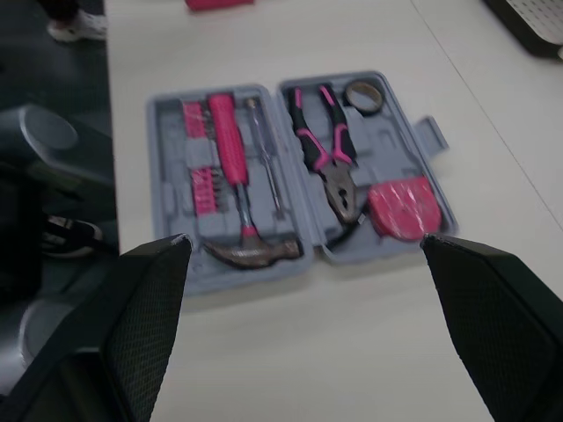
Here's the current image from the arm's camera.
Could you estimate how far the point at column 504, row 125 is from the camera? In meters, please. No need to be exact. 0.37 meters.
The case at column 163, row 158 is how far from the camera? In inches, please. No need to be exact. The case at column 163, row 158 sits about 12 inches away.
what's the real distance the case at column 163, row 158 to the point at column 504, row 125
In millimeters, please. About 360 millimeters.
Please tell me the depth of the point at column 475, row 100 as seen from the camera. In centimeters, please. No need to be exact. Maybe 39 centimeters.
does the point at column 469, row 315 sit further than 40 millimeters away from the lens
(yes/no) Yes.
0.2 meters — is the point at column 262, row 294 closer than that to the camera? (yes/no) No.
